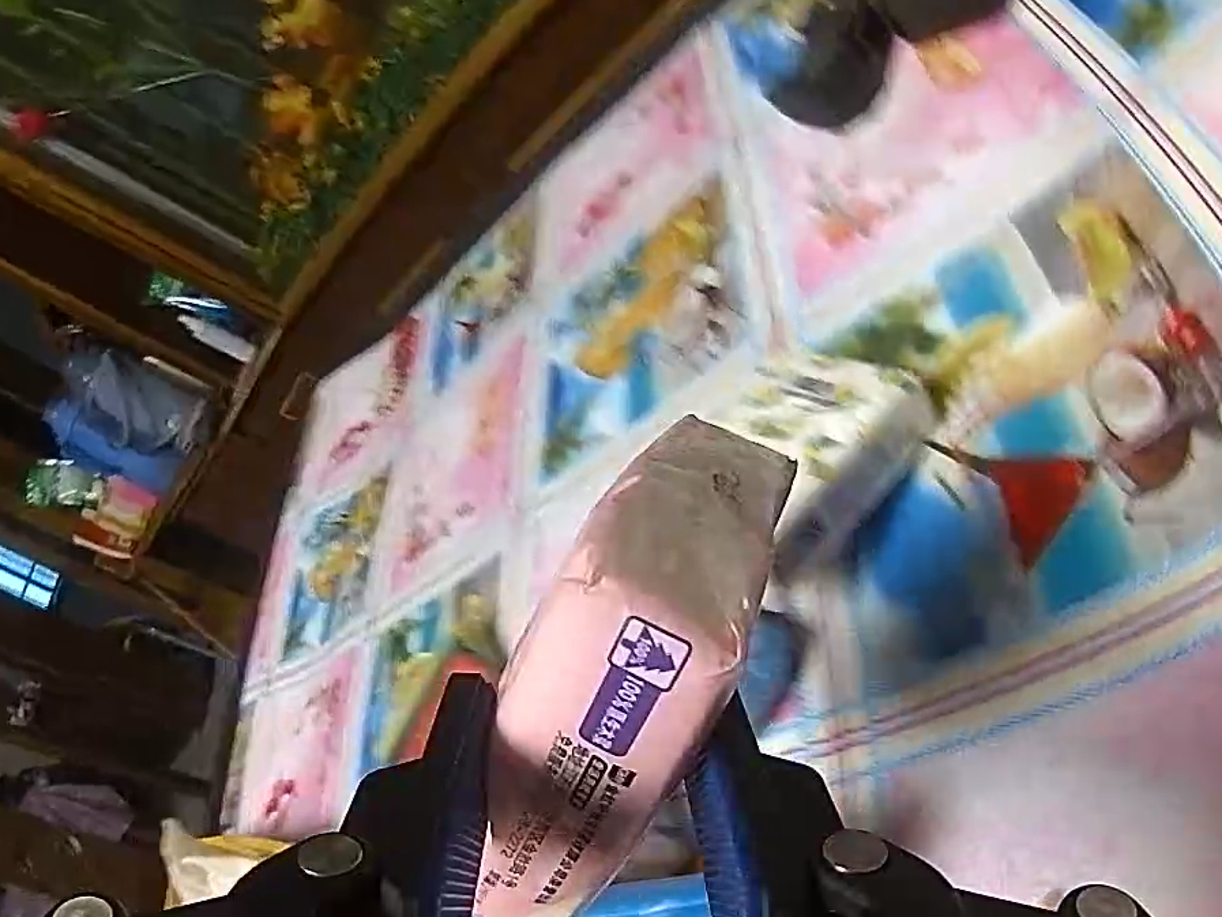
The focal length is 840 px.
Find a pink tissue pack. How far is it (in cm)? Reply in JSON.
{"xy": [643, 653], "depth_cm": 9.6}
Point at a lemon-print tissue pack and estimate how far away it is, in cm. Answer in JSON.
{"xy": [834, 428], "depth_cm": 20.2}
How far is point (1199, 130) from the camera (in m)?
0.166
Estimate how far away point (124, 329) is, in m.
1.514
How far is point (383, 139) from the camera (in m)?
1.244
